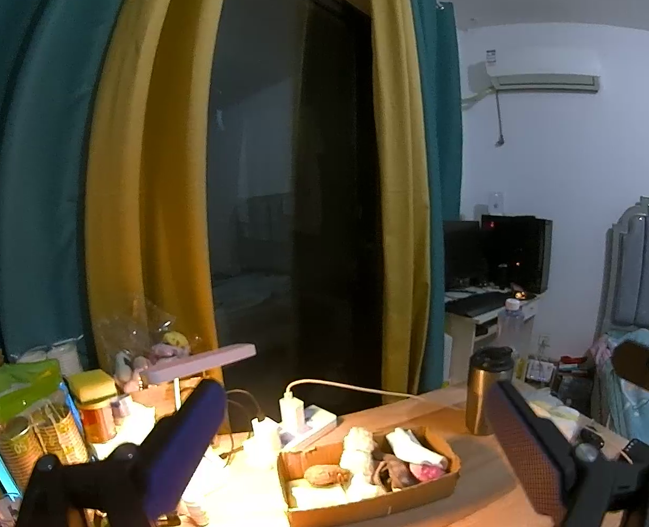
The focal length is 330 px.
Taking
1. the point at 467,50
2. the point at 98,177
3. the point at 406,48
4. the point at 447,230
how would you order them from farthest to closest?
the point at 467,50 → the point at 447,230 → the point at 406,48 → the point at 98,177

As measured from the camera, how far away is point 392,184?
1.057 metres

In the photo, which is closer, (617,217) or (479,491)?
(479,491)

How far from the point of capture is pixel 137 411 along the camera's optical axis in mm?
396

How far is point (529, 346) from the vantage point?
6.178ft

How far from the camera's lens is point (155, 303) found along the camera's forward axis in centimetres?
61.7

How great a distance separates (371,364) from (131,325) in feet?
3.144

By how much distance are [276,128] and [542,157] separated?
1.736 meters

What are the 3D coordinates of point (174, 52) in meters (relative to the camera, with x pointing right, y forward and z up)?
(-0.313, 0.513, 0.435)

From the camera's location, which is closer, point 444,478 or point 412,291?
point 444,478

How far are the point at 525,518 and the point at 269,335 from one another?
0.961 meters

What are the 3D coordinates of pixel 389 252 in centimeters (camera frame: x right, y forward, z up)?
(21.5, 107.6, 3.9)

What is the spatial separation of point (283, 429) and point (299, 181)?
2.912ft

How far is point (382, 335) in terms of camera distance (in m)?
1.206

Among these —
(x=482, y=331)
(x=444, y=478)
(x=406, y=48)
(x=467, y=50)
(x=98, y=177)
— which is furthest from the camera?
(x=467, y=50)

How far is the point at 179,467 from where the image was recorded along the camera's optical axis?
0.072 meters

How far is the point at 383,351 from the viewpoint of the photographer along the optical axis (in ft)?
3.718

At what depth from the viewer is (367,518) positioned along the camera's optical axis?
0.354 metres

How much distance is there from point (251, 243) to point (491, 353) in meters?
0.807

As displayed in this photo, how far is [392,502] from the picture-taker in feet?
1.150

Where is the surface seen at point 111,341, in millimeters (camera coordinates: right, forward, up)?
(-395, 495, -132)

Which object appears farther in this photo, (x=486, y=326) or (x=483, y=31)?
(x=483, y=31)

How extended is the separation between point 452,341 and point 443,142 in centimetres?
104.9
